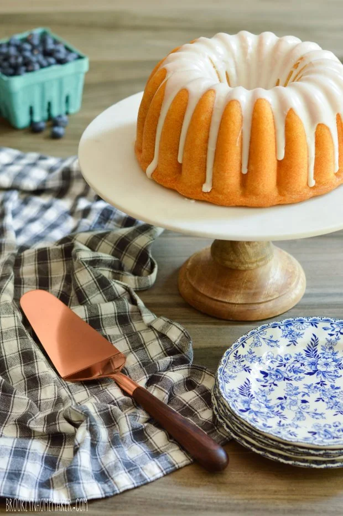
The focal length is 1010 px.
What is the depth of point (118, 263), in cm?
101.6
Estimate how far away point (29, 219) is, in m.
1.121
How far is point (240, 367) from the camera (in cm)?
84.7
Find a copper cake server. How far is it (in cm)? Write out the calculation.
Position in the image: (108, 363)
Edges: (21, 298), (225, 466)
Apparent span = sqrt((225 - 21)^2 + (466 - 298)^2) = 264 px
Actual span: about 23.5 cm
Distance from the camera = focal length * actual span / apparent span = 1010 * 23.5 / 264 = 89.9 cm
